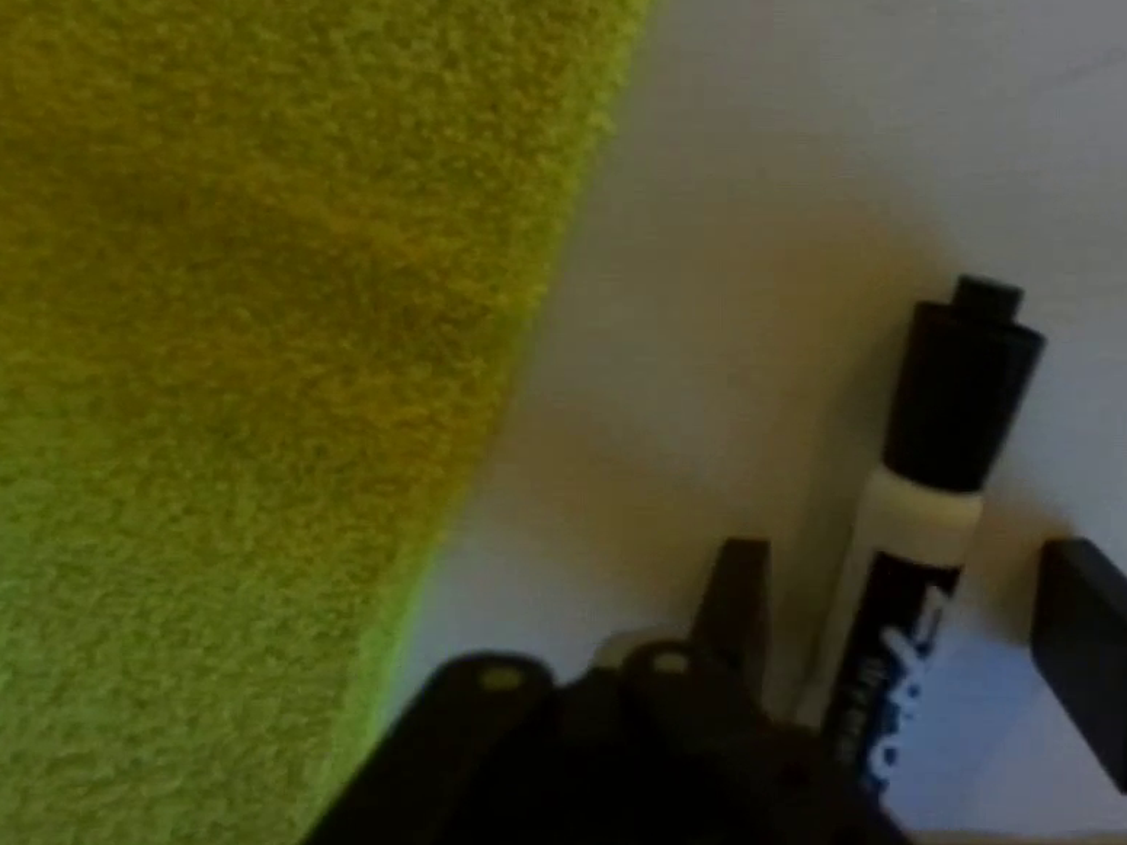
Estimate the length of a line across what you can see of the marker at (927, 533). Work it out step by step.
Actual size: about 1.7 cm
Edges: (858, 510), (968, 548)
Size in pixels = sqrt((968 - 858)^2 + (548 - 510)^2) = 116 px
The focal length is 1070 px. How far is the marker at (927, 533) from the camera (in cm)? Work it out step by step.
Distance = focal length * actual size / size in pixels = 1070 * 1.7 / 116 = 15.7 cm
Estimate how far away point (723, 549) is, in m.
0.158
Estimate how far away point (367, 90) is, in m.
0.140
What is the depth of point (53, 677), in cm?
16.2
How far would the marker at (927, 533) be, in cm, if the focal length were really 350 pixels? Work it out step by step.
Distance = focal length * actual size / size in pixels = 350 * 1.7 / 116 = 5.1 cm
